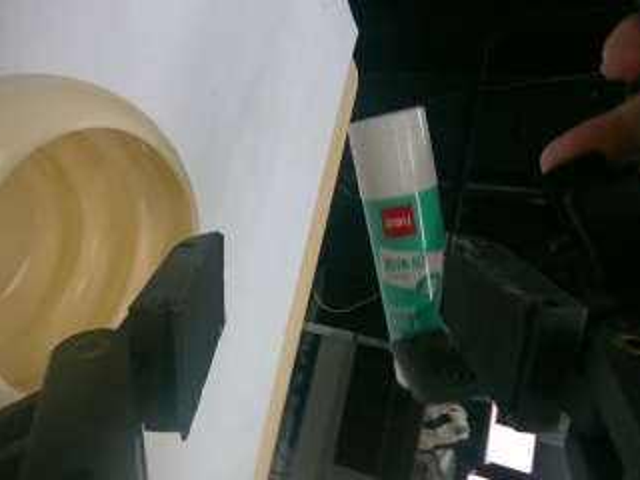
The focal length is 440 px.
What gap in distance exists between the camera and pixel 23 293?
18.7cm

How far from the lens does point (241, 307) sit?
0.39 meters

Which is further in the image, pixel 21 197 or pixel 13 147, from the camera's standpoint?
pixel 21 197

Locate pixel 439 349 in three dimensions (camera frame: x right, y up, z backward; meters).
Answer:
(0.037, -0.035, -0.140)

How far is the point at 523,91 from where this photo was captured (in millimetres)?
1552

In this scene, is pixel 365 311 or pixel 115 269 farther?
pixel 365 311

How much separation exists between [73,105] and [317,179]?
41.2 centimetres

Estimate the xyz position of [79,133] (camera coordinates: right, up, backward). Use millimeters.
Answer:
(-87, 39, -152)

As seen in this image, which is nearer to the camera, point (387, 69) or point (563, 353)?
point (563, 353)

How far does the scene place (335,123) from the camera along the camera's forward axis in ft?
1.79

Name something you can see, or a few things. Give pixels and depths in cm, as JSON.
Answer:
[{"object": "cream cup", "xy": [21, 261], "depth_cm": 18.7}]

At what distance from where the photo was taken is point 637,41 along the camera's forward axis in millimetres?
130

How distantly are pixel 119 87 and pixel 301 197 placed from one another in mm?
265

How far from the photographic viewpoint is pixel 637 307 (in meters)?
0.11

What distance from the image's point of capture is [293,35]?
41.3 centimetres

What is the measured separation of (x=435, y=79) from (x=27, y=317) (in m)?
1.52

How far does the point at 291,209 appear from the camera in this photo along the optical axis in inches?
18.09

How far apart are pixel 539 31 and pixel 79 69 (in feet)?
5.22
